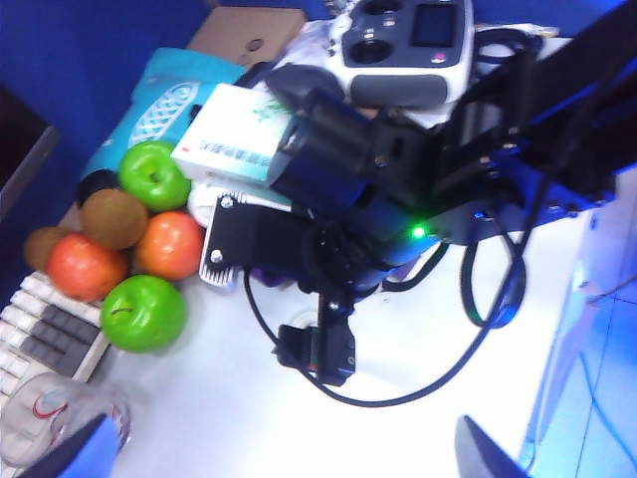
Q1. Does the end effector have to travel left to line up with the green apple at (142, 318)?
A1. Yep.

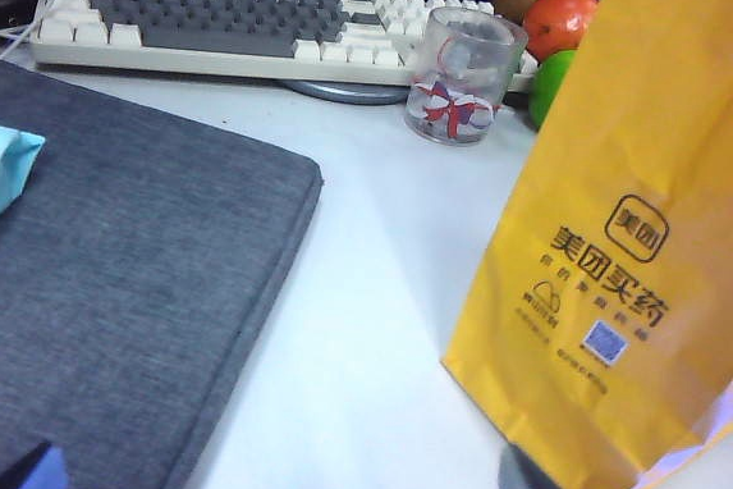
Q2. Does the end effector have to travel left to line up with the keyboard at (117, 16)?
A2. Yep.

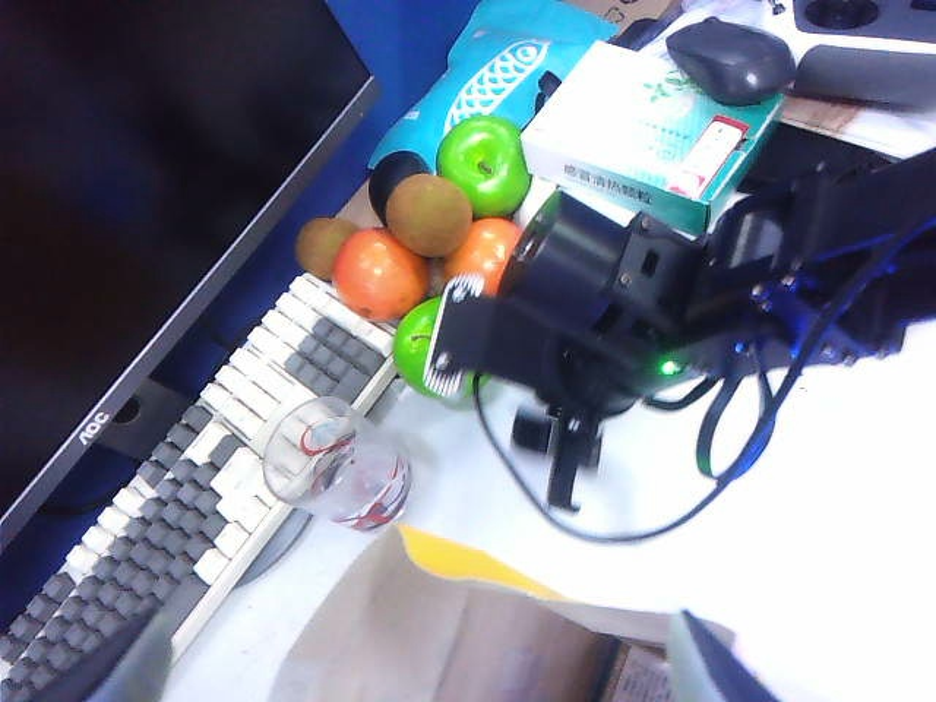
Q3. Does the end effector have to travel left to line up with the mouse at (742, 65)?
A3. Nope.

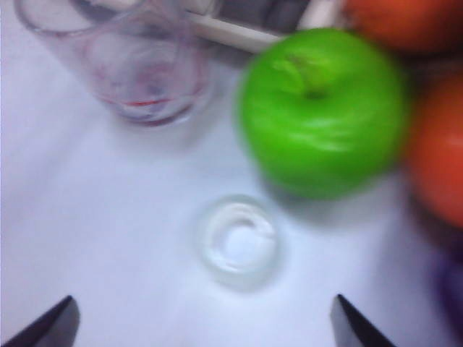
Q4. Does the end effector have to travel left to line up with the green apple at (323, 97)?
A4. Nope.

